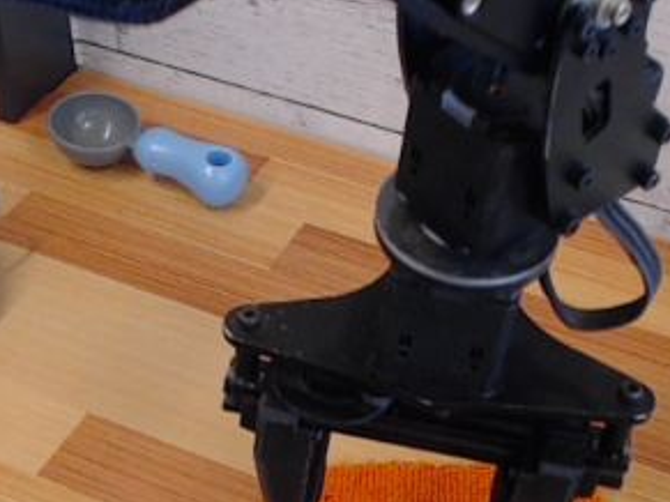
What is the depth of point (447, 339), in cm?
31.2
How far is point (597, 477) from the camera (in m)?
0.346
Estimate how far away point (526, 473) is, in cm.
33.4
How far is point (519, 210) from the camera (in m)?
0.283
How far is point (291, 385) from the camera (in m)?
0.339
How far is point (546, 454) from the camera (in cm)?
33.3
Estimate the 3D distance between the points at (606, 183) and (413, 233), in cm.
4.1
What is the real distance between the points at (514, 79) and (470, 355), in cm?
6.7
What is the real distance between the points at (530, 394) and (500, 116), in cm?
8.2
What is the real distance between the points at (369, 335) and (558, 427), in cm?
5.0
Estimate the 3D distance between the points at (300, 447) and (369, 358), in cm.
3.0
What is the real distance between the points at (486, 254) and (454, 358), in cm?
3.6
